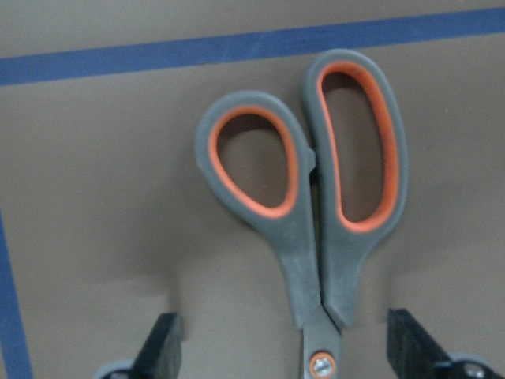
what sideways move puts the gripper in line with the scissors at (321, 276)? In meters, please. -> right by 0.015
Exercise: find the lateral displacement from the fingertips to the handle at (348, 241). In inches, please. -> right by 1.0
